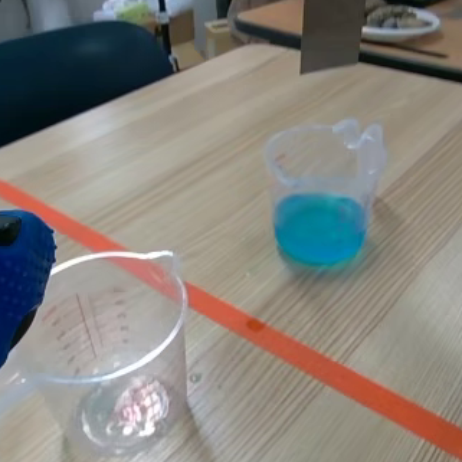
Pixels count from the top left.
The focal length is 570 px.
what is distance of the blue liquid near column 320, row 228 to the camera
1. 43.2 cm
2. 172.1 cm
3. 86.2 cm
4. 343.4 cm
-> 1
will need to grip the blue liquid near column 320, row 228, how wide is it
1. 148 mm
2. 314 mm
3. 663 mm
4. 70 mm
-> 4
